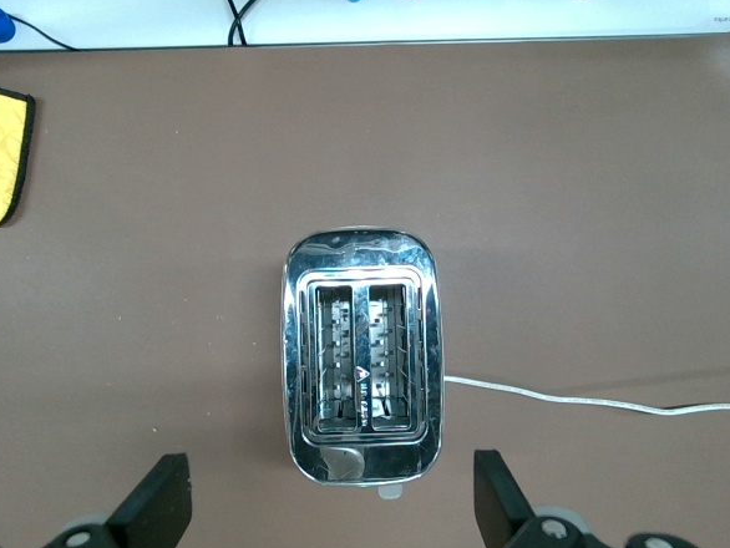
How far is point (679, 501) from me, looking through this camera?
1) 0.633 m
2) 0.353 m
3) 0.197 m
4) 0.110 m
1
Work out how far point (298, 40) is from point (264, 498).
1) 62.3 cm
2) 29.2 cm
1
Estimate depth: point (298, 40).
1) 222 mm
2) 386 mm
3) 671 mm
3
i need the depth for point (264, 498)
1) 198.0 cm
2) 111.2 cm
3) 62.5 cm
3
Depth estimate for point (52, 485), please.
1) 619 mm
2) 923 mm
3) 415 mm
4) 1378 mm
1
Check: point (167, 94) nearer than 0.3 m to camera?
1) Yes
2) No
2
